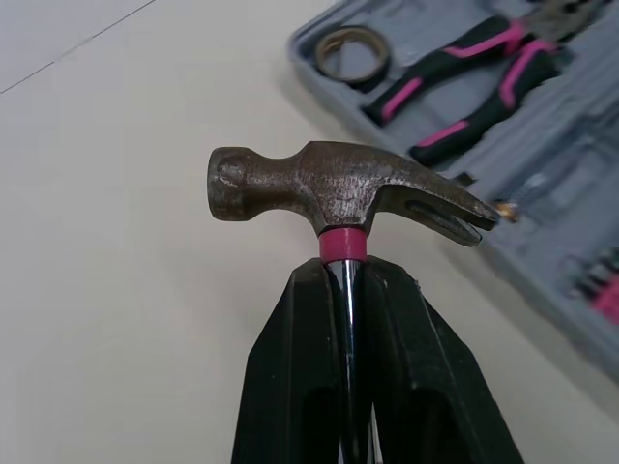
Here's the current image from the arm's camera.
foreground pick, pixel 558,381 vs pixel 314,43: Pixel 558,381
spatial distance pixel 556,334 to pixel 517,255: 1.5in
camera depth of pixel 374,100: 8.0in
Euclidean distance pixel 388,363 to pixel 558,381: 5.7in
depth of pixel 334,29: 8.6in
